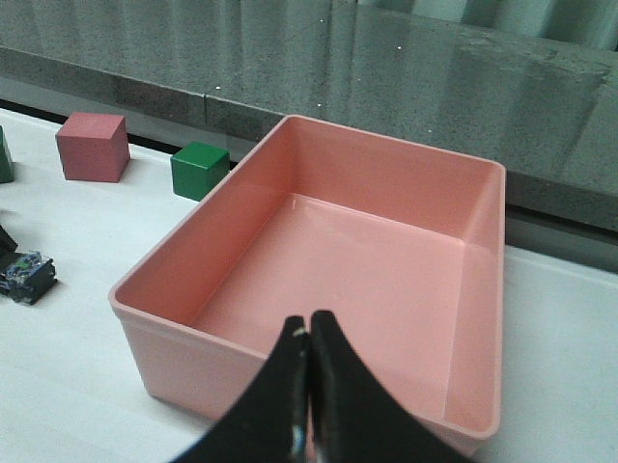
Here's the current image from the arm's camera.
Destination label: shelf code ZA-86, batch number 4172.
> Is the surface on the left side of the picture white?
Yes, the surface there is white.
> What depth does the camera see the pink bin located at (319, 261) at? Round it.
49 centimetres.
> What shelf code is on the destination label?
ZA-86
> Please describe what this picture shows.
An empty pink bin sits on a white surface, with red and green blocks behind it to the left, a small dark object at the left edge, a dark grey ledge at the back, and a black gripper at the bottom.
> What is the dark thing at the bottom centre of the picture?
It looks like the tip of a black gripper.
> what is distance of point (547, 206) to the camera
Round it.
51 centimetres.
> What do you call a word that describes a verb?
An adverb
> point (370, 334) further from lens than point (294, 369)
Yes.
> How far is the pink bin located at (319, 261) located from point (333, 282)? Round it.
3 centimetres.
